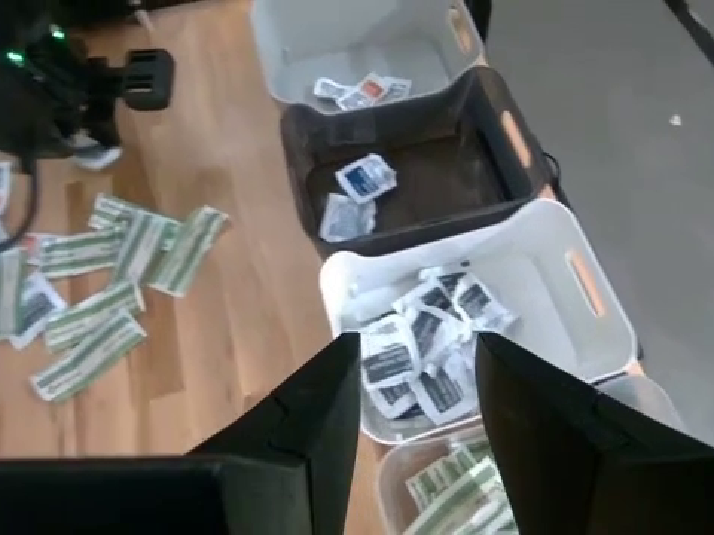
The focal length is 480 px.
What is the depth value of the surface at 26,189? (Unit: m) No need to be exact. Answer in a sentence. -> The range from the camera to the surface at 26,189 is 0.47 m.
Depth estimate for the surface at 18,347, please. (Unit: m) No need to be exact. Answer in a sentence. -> From the viewpoint of this photo, the surface at 18,347 is 0.41 m away.
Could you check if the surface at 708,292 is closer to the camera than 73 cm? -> No
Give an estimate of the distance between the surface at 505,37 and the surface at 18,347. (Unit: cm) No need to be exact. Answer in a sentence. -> The vector from the surface at 505,37 to the surface at 18,347 has a length of 173 cm.
